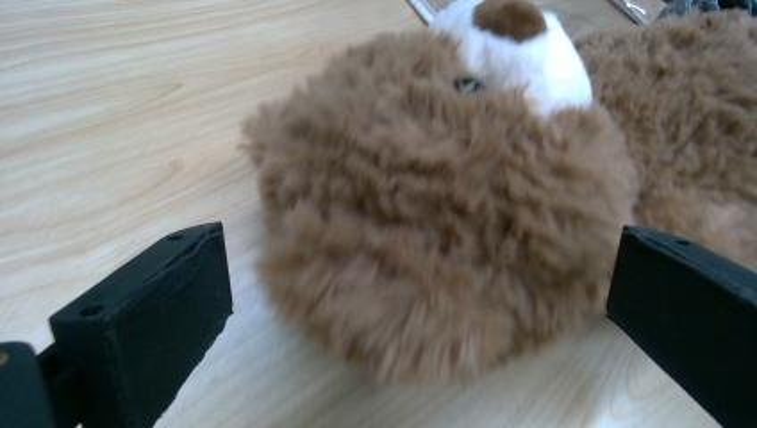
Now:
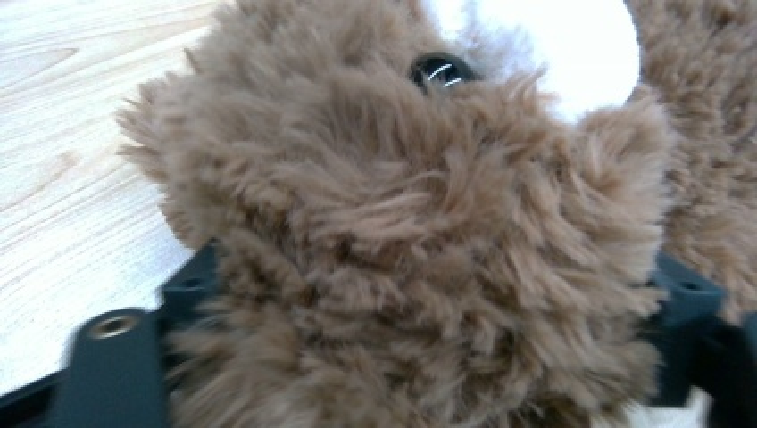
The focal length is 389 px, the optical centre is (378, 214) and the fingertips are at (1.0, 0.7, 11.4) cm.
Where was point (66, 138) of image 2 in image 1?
[174, 150]
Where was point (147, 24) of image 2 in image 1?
[233, 67]
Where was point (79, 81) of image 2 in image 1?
[183, 107]
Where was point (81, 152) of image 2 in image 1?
[185, 161]
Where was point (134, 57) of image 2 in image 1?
[224, 92]
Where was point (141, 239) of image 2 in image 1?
[232, 228]
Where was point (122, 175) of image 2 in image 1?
[215, 180]
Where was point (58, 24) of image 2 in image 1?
[167, 65]
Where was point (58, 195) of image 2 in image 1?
[169, 191]
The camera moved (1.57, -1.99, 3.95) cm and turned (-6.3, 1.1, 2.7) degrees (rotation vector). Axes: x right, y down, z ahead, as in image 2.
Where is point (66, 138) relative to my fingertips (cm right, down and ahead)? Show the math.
Match in image 1: (174, 150)
Lens distortion: small
With the camera's turn undone = (174, 150) rotated by (6.3, -1.1, -2.7) degrees = (156, 114)
Parallax in x = 156 - 66 = 90 px
Pixels from centre = 156 - 378 = -222 px
Depth = (focal length * move right - pixels from centre * move ahead) / parallax = (389 * 1.57 - (-222) * 3.95) / 90 = (610.73 - (-876.9)) / 90 = 1487.63 / 90 = 16.5 cm
Right of the camera ≈ -13.4 cm
Down from the camera ≈ -3.3 cm
Offset = (right, down, depth) - fingertips = (-13.4, -3.3, 16.5) - (1.0, 0.7, 11.4) = (-14.4, -4.0, 5.1) cm
Between the fingers? no
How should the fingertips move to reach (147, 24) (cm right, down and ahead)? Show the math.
Match in image 1: (233, 67)
Lens distortion: small
With the camera's turn undone = (233, 67) rotated by (6.3, -1.1, -2.7) degrees = (209, 22)
Parallax in x = 209 - 147 = 62 px
Pixels from centre = 209 - 378 = -169 px
Depth = (focal length * move right - pixels from centre * move ahead) / parallax = (389 * 1.57 - (-169) * 3.95) / 62 = (610.73 - (-667.55)) / 62 = 1278.28 / 62 = 20.6 cm
Right of the camera ≈ -12.4 cm
Down from the camera ≈ -10.2 cm
Offset = (right, down, depth) - fingertips = (-12.4, -10.2, 20.6) - (1.0, 0.7, 11.4) = (-13.4, -10.9, 9.2) cm
Between the fingers? no
